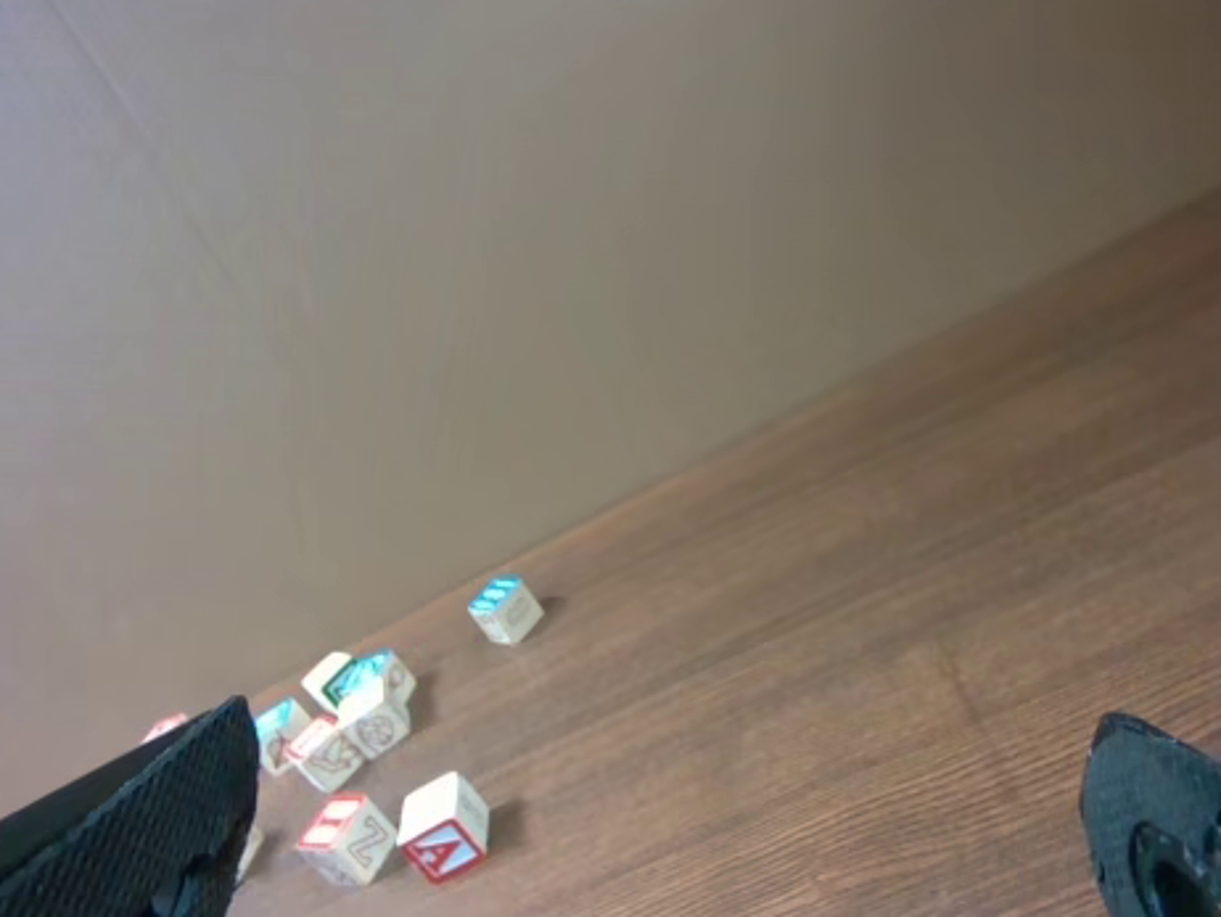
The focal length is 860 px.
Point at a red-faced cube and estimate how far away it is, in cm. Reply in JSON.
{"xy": [447, 815], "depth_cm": 37.7}
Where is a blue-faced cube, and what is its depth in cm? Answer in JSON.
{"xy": [506, 609], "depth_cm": 54.0}
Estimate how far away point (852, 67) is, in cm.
55.1
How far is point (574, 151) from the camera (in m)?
0.56
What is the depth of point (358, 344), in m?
0.59
